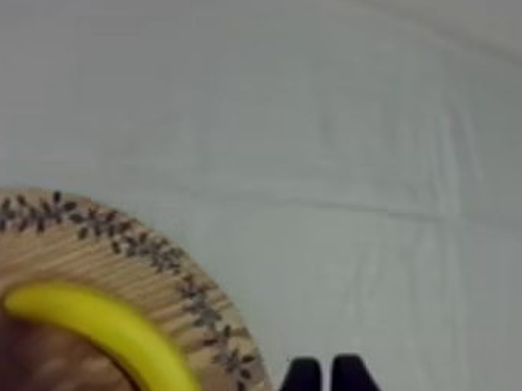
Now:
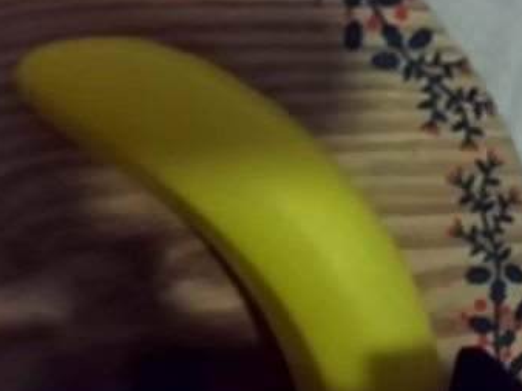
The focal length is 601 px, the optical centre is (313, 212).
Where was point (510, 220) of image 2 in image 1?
[207, 297]
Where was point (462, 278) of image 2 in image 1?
[193, 325]
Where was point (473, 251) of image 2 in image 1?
[194, 313]
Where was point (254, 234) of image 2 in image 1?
[100, 334]
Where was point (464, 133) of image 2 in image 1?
[174, 268]
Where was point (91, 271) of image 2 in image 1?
[52, 367]
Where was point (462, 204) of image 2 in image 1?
[182, 297]
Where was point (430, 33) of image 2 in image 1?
[147, 232]
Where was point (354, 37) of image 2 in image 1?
[117, 247]
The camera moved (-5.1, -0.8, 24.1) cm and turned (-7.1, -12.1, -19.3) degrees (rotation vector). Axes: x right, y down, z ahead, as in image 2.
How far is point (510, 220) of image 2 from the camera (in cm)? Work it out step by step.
Match in image 1: (207, 297)
Lens distortion: too large to triangulate
Estimated depth ≈ 16.8 cm
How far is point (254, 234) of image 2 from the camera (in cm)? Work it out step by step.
Match in image 1: (100, 334)
Lens distortion: too large to triangulate
Estimated depth ≈ 11.3 cm
